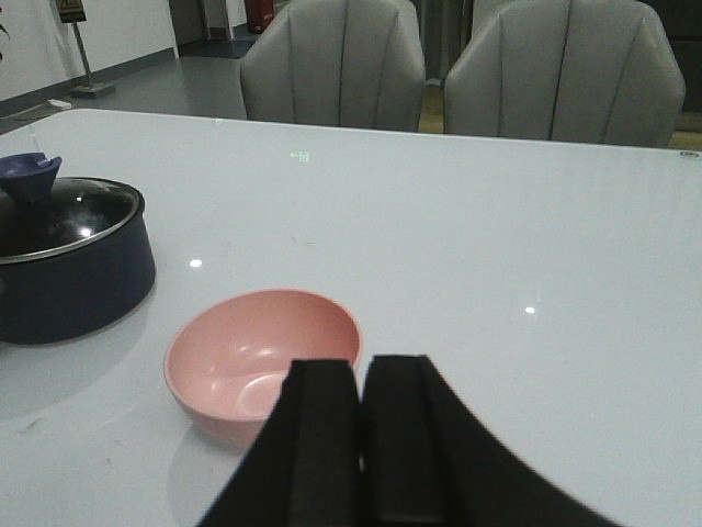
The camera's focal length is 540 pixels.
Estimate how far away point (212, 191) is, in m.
0.74
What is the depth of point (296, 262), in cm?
56.9
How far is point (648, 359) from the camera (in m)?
0.42
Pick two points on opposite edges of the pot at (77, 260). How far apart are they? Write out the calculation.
Real span: about 15.1 cm
Opposite edges: (77, 178), (77, 336)
Apparent span = 336 - 178 = 158 px
